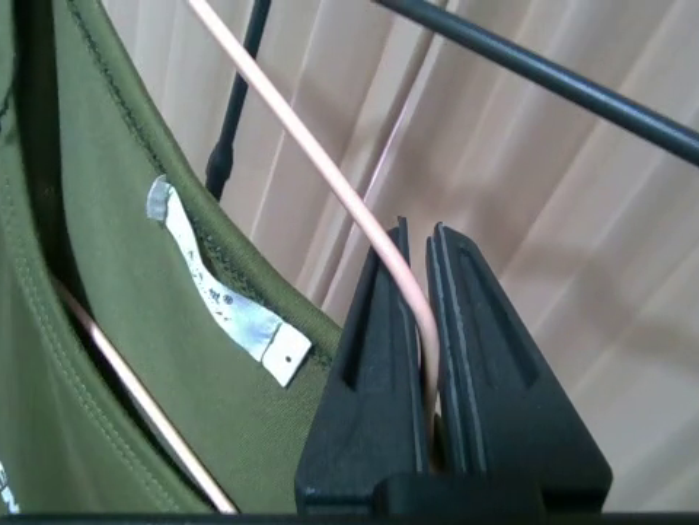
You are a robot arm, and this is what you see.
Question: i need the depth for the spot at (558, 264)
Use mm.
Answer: Maybe 632 mm.

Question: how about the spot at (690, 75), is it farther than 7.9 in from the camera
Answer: Yes.

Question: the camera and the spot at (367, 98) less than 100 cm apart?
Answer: Yes.

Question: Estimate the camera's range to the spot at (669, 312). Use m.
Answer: Looks like 0.571 m.

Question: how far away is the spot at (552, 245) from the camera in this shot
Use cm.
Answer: The spot at (552, 245) sits about 62.8 cm away.

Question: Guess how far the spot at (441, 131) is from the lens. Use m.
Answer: Depth: 0.651 m.

